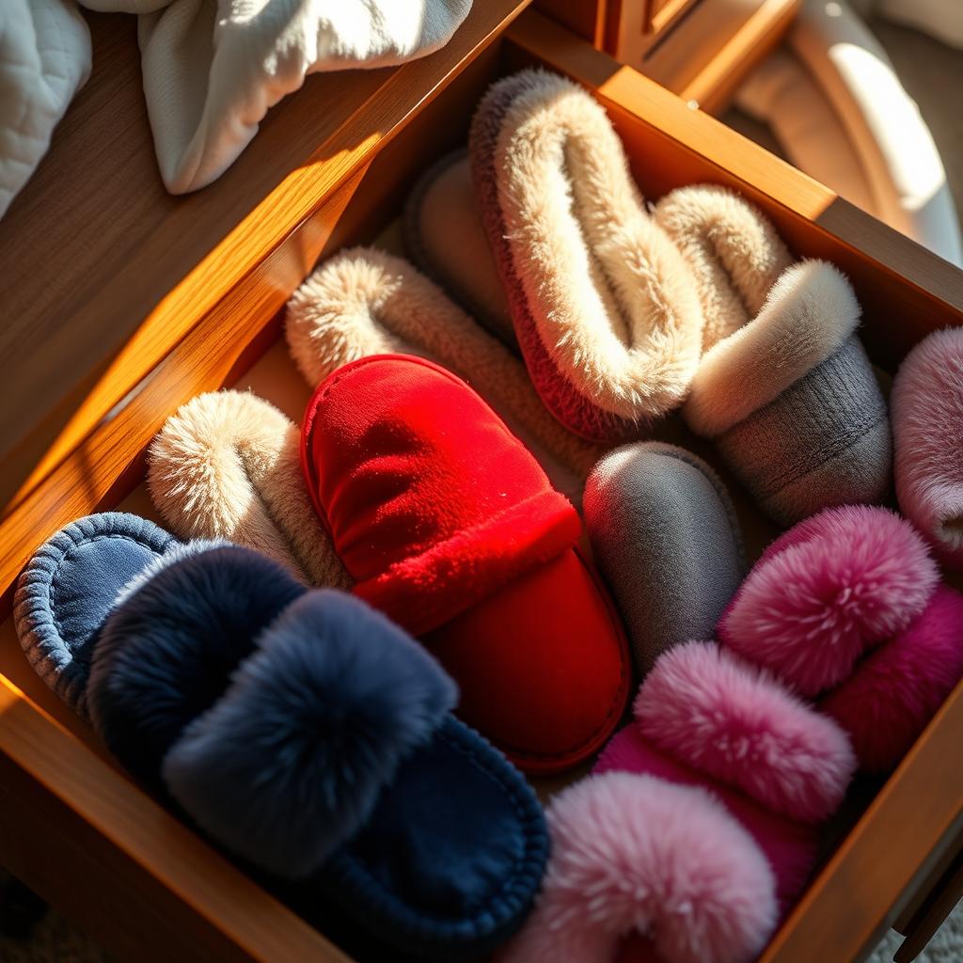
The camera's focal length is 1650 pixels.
- the navy blue slipper near (x=289, y=729) actual length (cm): 27.8
- the beige fur-lined slipper near (x=583, y=261) grip opening (cm): 9.4
- the gray fuzzy slipper near (x=777, y=362) width (real) (cm): 10.0
